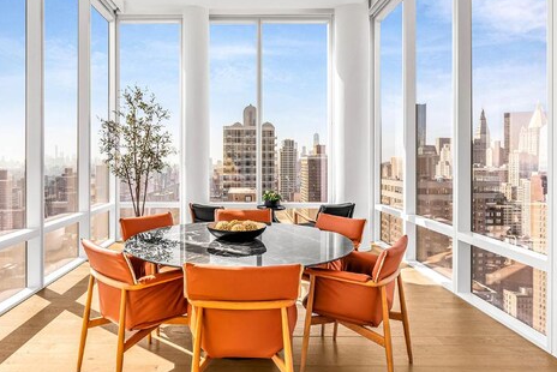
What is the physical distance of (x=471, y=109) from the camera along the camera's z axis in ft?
13.5

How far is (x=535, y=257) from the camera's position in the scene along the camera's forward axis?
3.15m

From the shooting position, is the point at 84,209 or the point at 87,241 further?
the point at 84,209

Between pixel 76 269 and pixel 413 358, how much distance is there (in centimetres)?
395

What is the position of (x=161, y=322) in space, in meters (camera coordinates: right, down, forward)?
(-0.72, 0.83, 2.38)

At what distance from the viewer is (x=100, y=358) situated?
270cm

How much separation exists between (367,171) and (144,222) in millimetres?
3931

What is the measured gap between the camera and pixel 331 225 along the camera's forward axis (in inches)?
147

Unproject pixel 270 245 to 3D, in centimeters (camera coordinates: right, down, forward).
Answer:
(-6, 42, 284)

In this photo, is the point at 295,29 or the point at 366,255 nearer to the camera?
the point at 366,255

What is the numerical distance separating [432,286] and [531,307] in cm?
122

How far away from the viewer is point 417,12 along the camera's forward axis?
517 centimetres

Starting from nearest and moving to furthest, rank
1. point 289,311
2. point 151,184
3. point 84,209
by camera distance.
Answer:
point 289,311
point 84,209
point 151,184

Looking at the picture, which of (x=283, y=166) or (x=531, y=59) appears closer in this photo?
(x=531, y=59)

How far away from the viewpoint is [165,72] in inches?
247

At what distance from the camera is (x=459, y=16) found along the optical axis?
13.3 ft

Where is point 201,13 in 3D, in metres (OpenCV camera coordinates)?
(-1.25, -2.77, 6.01)

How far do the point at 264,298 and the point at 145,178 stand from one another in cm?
431

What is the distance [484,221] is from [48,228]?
448cm

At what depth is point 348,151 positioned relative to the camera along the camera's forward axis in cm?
624

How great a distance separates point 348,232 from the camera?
11.5 ft

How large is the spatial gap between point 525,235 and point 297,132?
382 centimetres

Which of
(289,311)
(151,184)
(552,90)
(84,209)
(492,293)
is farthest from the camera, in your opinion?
(151,184)
